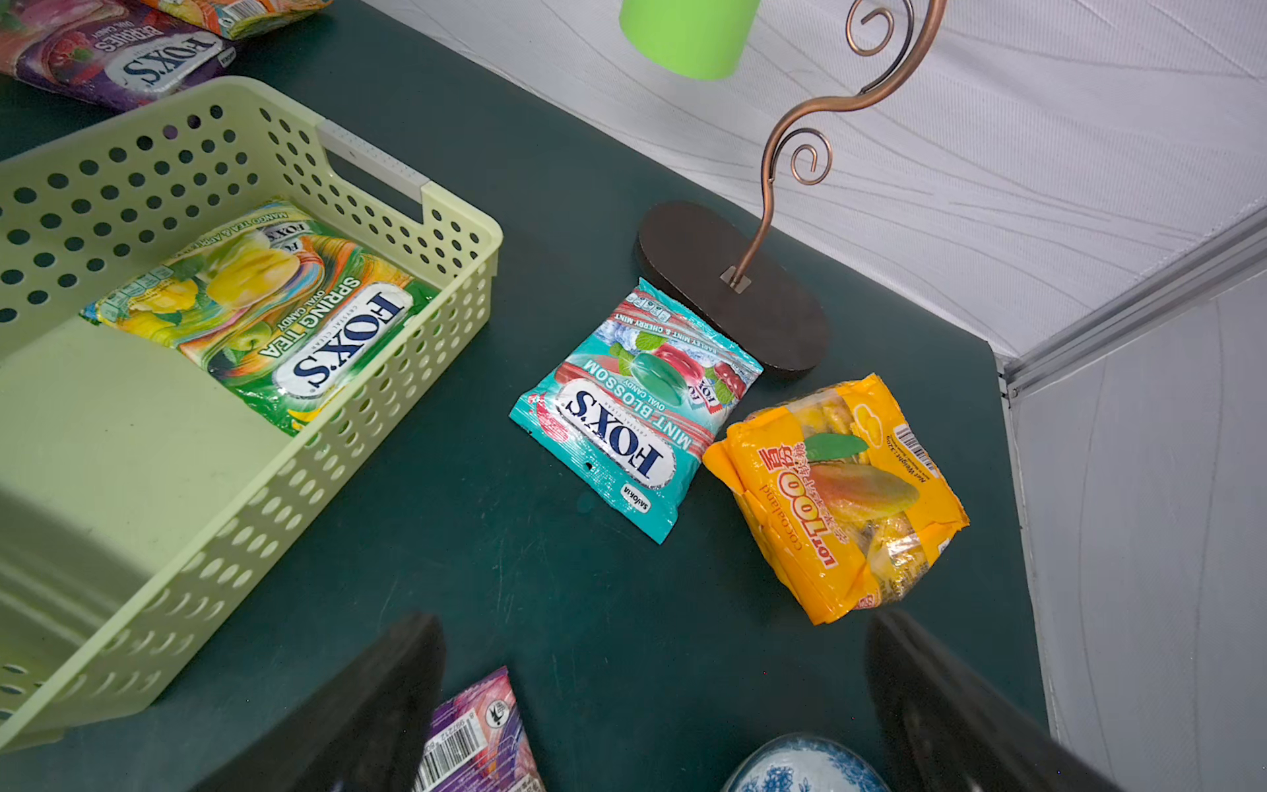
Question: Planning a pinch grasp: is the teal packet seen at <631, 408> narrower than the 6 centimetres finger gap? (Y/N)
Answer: N.

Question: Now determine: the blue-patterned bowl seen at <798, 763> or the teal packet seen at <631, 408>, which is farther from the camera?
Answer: The teal packet.

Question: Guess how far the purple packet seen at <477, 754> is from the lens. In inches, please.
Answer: 8.7 inches.

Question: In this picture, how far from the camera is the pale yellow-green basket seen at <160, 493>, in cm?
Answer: 24.3 centimetres.

